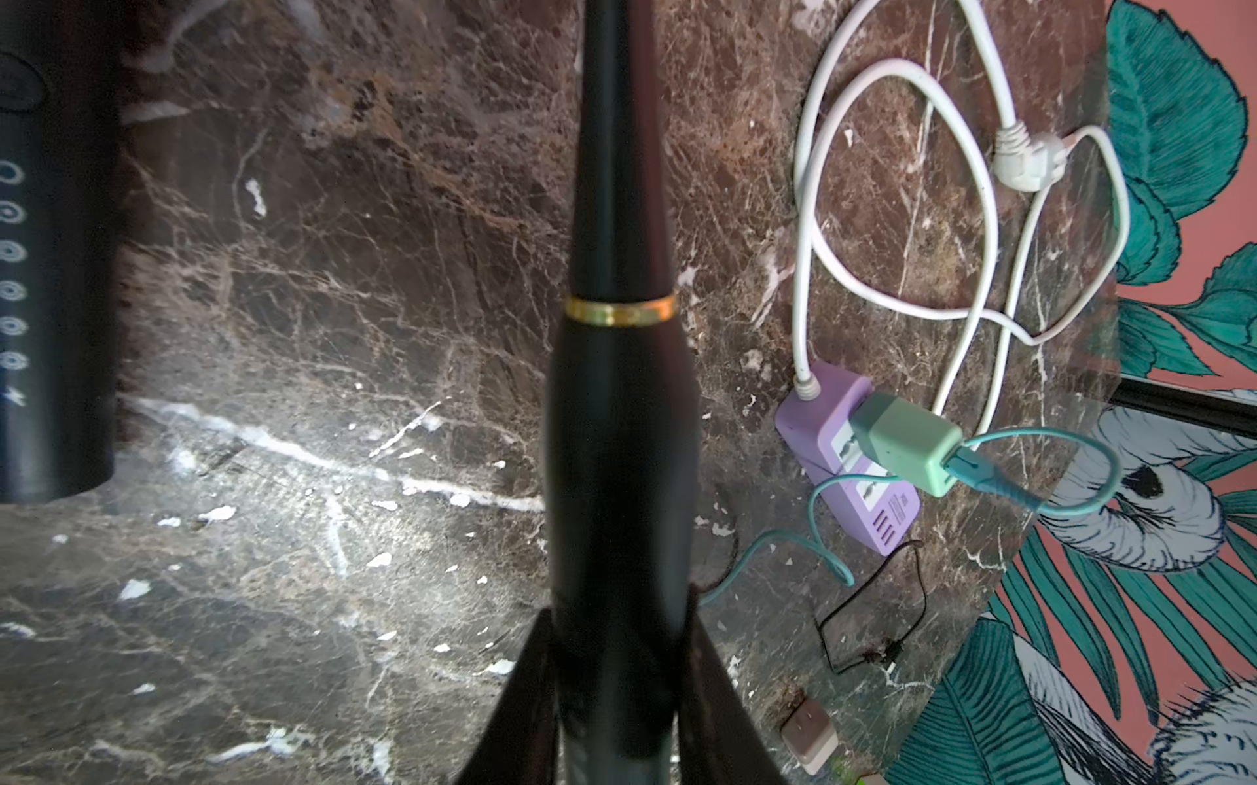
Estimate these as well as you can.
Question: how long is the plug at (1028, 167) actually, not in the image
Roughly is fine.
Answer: 48mm

